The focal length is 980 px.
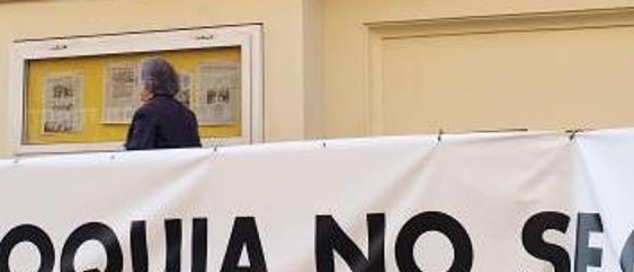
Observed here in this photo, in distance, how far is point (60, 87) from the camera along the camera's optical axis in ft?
26.5

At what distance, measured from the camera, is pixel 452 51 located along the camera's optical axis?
24.9 ft

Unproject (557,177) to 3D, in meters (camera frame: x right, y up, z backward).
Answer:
(1.16, -0.20, -4.71)

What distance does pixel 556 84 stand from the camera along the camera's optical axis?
7.31 meters

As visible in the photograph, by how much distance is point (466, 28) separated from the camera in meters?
7.56

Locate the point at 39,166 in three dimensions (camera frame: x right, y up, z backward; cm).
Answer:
(-157, -17, -555)

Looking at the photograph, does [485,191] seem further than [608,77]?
No

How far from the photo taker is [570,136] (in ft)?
15.5

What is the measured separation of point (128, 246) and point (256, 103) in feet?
7.80

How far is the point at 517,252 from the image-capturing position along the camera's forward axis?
186 inches

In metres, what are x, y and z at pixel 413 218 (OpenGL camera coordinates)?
(0.49, -0.41, -4.91)

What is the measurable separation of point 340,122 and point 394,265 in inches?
115

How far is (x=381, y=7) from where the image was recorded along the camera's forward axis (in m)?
7.68

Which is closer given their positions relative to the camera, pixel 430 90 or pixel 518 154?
pixel 518 154

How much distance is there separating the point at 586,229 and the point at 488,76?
3126 millimetres

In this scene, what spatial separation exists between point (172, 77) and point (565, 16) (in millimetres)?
2938

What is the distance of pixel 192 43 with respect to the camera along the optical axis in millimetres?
7705

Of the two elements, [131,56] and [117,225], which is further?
[131,56]

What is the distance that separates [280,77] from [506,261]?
3.16 metres

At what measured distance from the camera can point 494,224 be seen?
15.7ft

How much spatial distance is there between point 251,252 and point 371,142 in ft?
2.77
